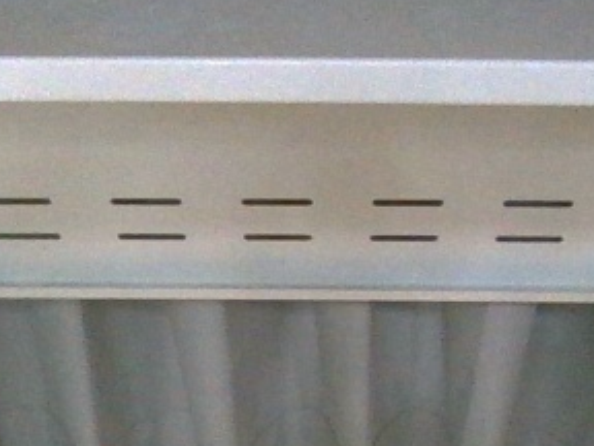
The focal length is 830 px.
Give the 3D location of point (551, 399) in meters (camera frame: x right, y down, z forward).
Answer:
(0.229, 0.158, 0.726)

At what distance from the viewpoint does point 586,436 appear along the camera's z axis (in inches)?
27.94

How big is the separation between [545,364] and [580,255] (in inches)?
6.62

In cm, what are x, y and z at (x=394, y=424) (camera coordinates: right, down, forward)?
(8.6, 17.7, 71.2)

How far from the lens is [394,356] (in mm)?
668

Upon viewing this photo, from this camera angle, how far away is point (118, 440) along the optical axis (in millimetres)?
733

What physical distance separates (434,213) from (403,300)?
9.0 centimetres

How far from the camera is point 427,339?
2.161 feet

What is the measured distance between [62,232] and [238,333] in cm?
16.5

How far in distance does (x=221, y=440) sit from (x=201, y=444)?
0.028 meters

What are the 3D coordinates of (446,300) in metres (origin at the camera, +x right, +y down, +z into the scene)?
(0.114, 0.060, 0.629)

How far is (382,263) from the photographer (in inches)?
23.44

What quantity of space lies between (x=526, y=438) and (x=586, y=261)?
0.792ft

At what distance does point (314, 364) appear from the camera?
0.675 metres

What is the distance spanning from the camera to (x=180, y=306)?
635 mm

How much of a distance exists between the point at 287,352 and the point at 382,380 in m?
0.083

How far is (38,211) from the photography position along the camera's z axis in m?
0.566

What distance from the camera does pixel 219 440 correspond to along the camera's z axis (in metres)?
0.686
